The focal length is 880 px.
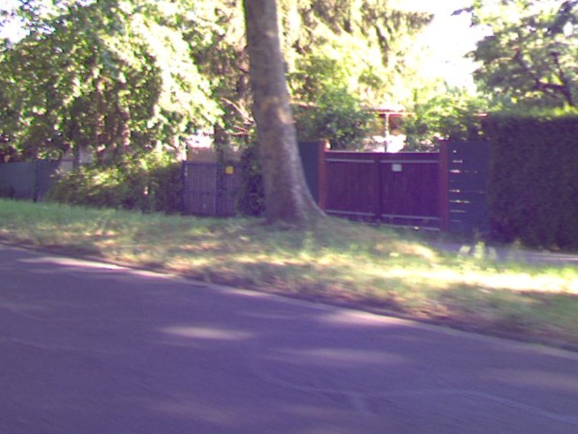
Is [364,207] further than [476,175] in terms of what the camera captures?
Yes

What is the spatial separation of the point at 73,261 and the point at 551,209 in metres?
8.77

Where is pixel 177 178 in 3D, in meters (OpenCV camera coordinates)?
(-2.97, -1.09, 25.46)

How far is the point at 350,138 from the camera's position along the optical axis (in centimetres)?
2182

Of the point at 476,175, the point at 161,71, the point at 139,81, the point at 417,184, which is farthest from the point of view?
the point at 139,81

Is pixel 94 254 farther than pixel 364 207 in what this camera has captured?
No

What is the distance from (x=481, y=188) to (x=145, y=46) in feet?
32.3

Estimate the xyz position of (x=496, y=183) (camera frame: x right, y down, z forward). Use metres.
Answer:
(4.05, -0.61, 16.87)

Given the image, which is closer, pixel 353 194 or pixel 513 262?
pixel 513 262

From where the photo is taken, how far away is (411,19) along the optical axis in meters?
26.2

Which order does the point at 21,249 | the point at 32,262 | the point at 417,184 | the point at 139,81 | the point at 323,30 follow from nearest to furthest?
the point at 32,262
the point at 21,249
the point at 417,184
the point at 323,30
the point at 139,81

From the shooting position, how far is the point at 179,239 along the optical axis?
36.4 ft

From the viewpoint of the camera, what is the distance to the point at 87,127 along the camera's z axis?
28643 millimetres

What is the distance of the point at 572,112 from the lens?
18609 millimetres

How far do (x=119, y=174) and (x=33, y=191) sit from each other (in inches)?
264

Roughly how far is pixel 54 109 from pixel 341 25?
9.57 meters

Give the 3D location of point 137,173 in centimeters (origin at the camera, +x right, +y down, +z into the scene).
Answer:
(-412, -124, 2595)

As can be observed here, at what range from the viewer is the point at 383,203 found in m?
19.6

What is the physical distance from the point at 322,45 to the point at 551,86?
691cm

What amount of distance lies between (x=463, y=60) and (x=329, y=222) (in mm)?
10232

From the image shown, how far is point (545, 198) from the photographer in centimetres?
1584

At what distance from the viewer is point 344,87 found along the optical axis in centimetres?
2126

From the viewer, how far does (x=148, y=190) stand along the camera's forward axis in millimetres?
25562
